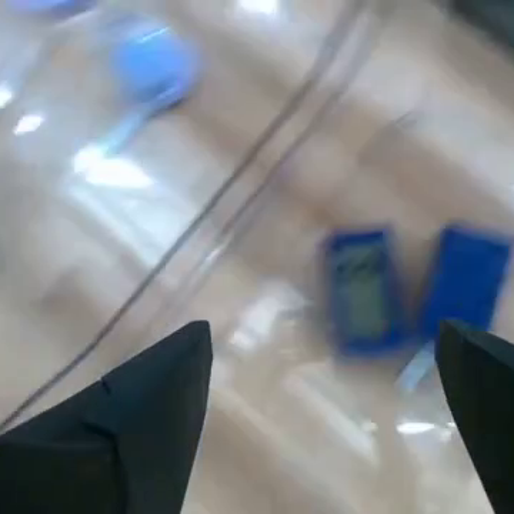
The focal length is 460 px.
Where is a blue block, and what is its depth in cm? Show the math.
Location: (367, 309)
Opposite edges: (353, 233), (374, 354)
Span in the image = sqrt((374 - 353)^2 + (354 - 233)^2) = 123 px
Real span: about 6.3 cm
Depth = focal length * real span / span in the image = 460 * 6.3 / 123 = 23.6 cm
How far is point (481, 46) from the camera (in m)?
0.25
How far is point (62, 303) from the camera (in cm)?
27.2
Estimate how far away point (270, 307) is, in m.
0.25
